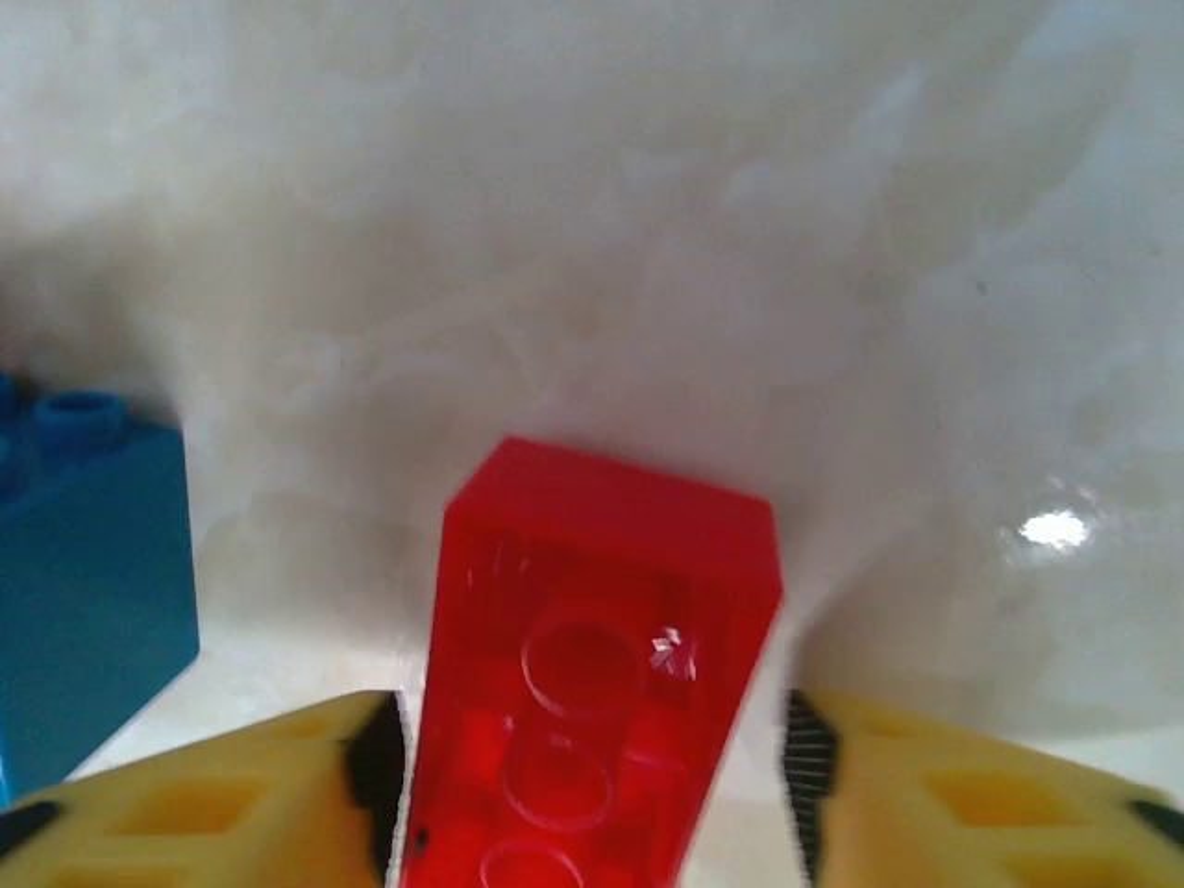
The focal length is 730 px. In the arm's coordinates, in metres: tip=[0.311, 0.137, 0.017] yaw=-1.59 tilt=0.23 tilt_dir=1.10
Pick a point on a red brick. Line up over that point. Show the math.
Red brick: pixel (592, 648)
Spot straight below the gripper: (597, 726)
Gap right in the image: about 0.003 m
Gap up in the image: about 0.023 m
Image right, in the arm's axes = (cos(yaw), sin(yaw)) = (cos(-1.59), sin(-1.59)) = (-0.019, -1.000)
Image up, in the arm's axes = (-sin(yaw), cos(yaw)) = (1.000, -0.019)
Move = gap right * image right + gap up * image up = 0.003 * (-0.019, -1.000) + 0.023 * (1.000, -0.019) = (0.023, -0.003) m
Goal = tip + move = (0.311, 0.137) + (0.023, -0.003) = (0.334, 0.134) m
Distance to move = sqrt(0.023^2 + (-0.003)^2) = 0.023 m
Lined up already (within 0.02 m)? 0.023 >= 0.02, so no
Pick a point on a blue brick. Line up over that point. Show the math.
Blue brick: pixel (82, 555)
Spot straight below the gripper: (597, 726)
Gap right in the image: about -0.059 m
Gap up in the image: about 0.026 m
Image right, in the arm's axes = (cos(yaw), sin(yaw)) = (cos(-1.59), sin(-1.59)) = (-0.019, -1.000)
Image up, in the arm's axes = (-sin(yaw), cos(yaw)) = (1.000, -0.019)
Move = gap right * image right + gap up * image up = -0.059 * (-0.019, -1.000) + 0.026 * (1.000, -0.019) = (0.027, 0.059) m
Goal = tip + move = (0.311, 0.137) + (0.027, 0.059) = (0.338, 0.196) m
Distance to move = sqrt(0.027^2 + 0.059^2) = 0.065 m
Lined up already (within 0.02 m)? 0.065 >= 0.02, so no
